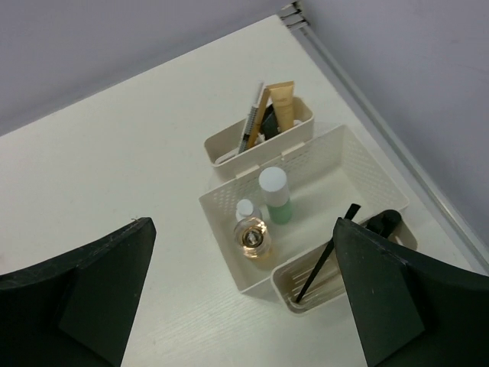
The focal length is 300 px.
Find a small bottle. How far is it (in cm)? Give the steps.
Location: (272, 180)
Edges: (264, 197), (288, 193)
Size in the image = sqrt((288 - 264)^2 + (197 - 193)^2) = 24 px
Actual size ≈ 2.8 cm
Distance from the camera = focal length * actual size / size in the image = 300 * 2.8 / 24 = 35.0 cm
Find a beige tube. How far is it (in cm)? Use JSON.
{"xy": [283, 91], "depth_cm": 32.0}
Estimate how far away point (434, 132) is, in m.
0.415
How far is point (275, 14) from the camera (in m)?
0.602
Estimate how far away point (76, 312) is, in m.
0.083
